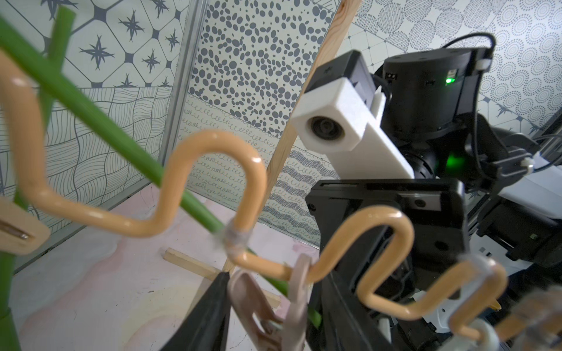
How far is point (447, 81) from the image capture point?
0.151 metres

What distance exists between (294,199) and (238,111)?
340 mm

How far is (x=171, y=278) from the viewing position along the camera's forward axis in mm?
401

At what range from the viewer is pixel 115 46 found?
36.3cm

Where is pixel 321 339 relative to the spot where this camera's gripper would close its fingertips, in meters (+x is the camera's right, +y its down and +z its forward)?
(0.021, 0.027, 0.001)

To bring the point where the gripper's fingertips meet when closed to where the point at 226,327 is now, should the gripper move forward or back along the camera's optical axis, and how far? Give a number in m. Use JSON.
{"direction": "back", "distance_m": 0.018}

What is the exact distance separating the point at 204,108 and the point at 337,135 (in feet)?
1.995

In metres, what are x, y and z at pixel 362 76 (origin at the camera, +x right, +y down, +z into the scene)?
(0.047, -0.049, 0.109)

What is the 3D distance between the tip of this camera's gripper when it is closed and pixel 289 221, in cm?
66.5

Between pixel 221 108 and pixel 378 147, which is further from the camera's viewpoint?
pixel 221 108

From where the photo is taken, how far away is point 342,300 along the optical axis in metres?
0.070

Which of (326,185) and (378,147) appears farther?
(326,185)

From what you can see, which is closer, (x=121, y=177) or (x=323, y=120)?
(x=323, y=120)

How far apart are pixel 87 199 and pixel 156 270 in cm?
22.4

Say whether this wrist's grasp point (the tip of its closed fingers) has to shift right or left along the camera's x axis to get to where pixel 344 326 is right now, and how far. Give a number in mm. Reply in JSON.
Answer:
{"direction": "right", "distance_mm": 21}

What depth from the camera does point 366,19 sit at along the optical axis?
497mm

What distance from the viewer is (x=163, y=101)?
1.865 ft

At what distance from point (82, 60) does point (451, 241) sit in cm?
50.7

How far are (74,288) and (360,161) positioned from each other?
473 mm

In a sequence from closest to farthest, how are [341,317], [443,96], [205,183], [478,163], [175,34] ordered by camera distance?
1. [341,317]
2. [443,96]
3. [478,163]
4. [175,34]
5. [205,183]

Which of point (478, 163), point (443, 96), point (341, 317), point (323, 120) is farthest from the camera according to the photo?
point (478, 163)

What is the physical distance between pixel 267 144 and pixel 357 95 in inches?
21.68

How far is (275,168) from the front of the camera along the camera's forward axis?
33.4 cm

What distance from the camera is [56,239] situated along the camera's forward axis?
381 millimetres

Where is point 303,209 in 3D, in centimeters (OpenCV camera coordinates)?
(9.7, 13.3, 72.2)

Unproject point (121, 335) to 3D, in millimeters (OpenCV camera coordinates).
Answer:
(-239, 238, 303)

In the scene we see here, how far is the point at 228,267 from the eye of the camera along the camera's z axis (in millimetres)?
416
